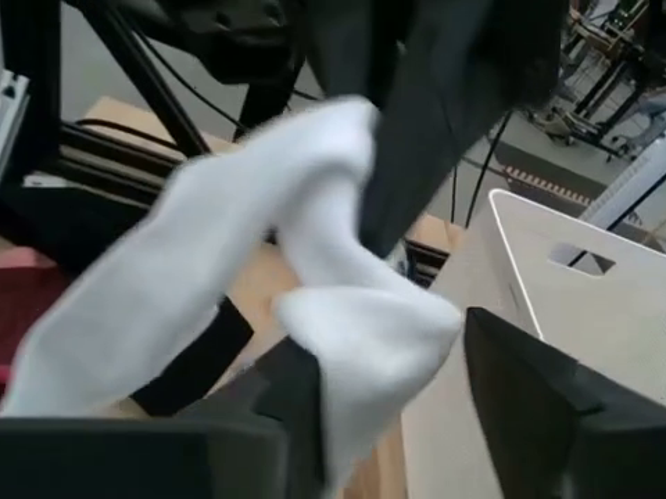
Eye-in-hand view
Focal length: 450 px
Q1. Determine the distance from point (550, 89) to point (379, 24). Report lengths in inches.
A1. Roughly 2.1 in in a straight line.

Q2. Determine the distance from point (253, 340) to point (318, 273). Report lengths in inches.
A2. Roughly 14.8 in in a straight line.

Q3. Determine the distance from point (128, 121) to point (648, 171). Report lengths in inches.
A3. Roughly 86.8 in in a straight line.

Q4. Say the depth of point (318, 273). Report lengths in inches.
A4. It's 3.8 in away.

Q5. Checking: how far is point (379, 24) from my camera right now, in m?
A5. It's about 0.114 m away.

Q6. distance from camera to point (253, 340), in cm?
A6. It's 45.4 cm away.

